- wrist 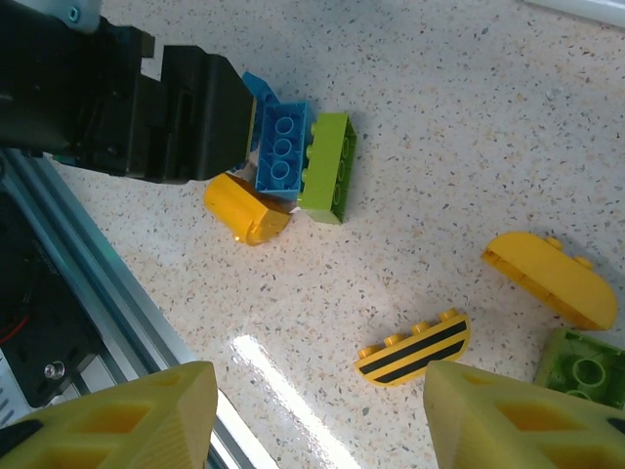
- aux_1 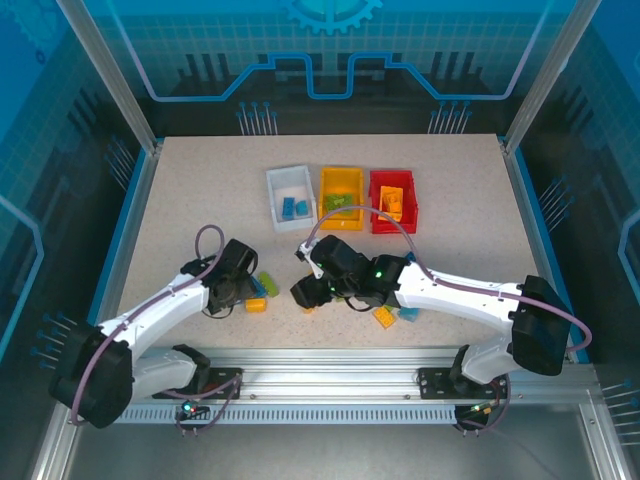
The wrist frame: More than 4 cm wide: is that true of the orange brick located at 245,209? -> no
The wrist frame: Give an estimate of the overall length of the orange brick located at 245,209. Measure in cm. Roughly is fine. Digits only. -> 5
